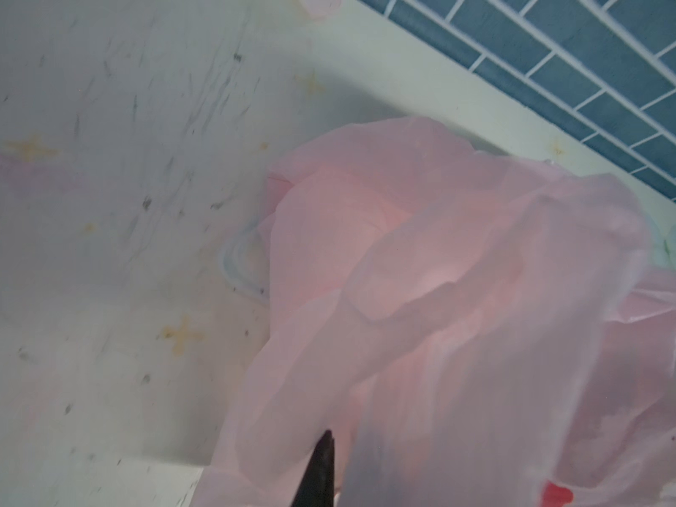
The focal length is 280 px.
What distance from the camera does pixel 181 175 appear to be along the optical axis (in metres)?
0.210

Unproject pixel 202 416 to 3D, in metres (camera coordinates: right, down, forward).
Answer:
(-0.085, 0.096, 0.176)

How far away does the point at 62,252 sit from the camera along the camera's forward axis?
177mm

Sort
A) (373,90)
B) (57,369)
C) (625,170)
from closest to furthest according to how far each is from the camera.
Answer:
(57,369) < (373,90) < (625,170)

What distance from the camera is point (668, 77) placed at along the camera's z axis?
328 mm

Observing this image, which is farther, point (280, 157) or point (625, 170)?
point (625, 170)

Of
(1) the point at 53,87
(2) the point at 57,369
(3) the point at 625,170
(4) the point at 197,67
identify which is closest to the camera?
(2) the point at 57,369

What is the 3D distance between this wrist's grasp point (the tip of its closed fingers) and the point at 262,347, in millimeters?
120

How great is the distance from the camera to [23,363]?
0.518ft

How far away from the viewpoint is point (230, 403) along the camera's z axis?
0.183 m

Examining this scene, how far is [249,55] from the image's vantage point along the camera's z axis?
25.3cm

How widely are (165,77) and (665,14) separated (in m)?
0.458

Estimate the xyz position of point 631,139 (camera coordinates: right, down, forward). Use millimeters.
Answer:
(421, -151, 405)

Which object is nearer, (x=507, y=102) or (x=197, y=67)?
(x=197, y=67)

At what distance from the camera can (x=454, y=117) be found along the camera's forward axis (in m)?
0.321

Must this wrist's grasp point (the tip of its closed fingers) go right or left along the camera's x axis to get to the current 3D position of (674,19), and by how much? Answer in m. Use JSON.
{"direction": "right", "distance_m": 0.326}

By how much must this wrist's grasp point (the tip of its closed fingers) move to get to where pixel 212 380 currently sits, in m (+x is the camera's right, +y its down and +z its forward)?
(-0.084, 0.019, 0.094)

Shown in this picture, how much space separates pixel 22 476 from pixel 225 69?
0.895 ft

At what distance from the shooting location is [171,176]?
0.208 meters

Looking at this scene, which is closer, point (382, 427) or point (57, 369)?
point (57, 369)

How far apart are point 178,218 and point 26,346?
10.2cm

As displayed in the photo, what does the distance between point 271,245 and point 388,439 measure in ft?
0.599

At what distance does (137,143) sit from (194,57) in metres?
0.081

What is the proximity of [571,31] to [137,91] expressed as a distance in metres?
0.419

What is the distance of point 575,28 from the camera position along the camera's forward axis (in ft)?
1.019

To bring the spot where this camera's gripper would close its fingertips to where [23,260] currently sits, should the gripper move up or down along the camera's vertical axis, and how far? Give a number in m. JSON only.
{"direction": "up", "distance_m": 0.054}

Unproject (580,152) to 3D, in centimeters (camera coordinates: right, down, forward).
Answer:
(33.5, -12.9, 39.0)
